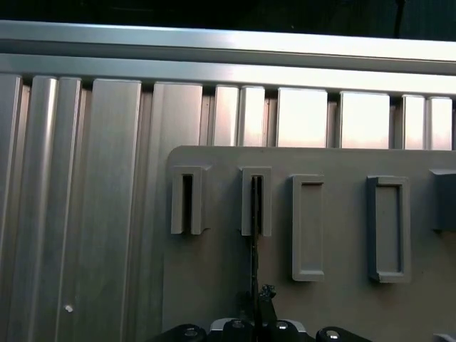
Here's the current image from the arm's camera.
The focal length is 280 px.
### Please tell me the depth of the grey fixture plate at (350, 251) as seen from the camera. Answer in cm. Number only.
17

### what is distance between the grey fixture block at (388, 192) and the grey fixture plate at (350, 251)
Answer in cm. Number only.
4

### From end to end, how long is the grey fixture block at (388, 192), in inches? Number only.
2

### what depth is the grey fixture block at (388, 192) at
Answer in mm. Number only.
160

